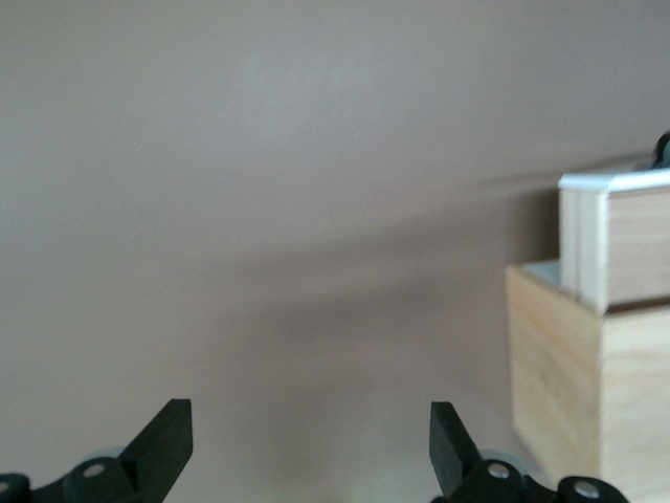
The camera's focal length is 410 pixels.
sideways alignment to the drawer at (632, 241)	Right: 29.9 cm.
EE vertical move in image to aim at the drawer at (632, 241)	Up.
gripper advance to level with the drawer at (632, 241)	23.6 cm.
